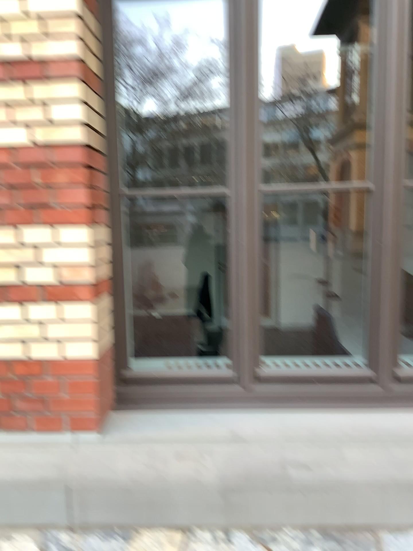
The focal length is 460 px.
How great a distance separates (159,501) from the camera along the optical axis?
5.33 feet

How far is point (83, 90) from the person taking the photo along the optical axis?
5.34 ft

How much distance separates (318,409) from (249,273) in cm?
61

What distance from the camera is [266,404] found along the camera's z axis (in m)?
1.87

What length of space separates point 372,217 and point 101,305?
3.64ft

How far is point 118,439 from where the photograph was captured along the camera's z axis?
5.56 feet

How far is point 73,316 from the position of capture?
167 cm

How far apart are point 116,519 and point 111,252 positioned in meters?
0.96

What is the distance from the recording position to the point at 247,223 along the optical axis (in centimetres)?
182

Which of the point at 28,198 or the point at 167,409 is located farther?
the point at 167,409

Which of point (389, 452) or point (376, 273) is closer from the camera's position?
point (389, 452)

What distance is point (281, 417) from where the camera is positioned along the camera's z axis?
5.82 ft

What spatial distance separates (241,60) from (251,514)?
5.52 ft

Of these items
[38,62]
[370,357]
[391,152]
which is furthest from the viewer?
[370,357]

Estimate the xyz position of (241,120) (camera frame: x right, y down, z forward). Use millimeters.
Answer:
(139, -587, 1796)

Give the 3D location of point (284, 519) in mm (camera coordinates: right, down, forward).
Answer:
(277, 882, 1611)

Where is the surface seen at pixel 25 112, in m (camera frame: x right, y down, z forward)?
(-0.63, -0.55, 1.58)

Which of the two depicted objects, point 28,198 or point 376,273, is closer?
point 28,198

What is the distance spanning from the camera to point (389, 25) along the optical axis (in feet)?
5.67

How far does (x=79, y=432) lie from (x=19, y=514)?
346mm

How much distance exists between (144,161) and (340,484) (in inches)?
56.2

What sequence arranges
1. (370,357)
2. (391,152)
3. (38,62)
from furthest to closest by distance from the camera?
(370,357) > (391,152) > (38,62)

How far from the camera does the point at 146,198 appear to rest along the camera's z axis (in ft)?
6.18
